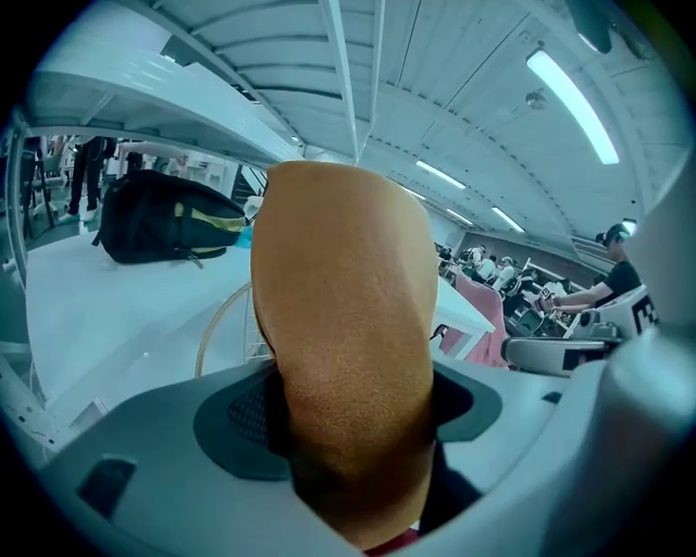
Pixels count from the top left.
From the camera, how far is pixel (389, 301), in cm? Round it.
Around 7 centimetres.
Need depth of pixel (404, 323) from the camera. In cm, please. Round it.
Somewhere near 7 centimetres.
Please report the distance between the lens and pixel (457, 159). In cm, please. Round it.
Roughly 257 centimetres.
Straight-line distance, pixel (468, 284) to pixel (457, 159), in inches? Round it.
The distance is about 127 inches.
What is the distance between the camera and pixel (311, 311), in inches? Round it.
Estimated at 3 inches.
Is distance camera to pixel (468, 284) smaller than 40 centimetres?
Nope.
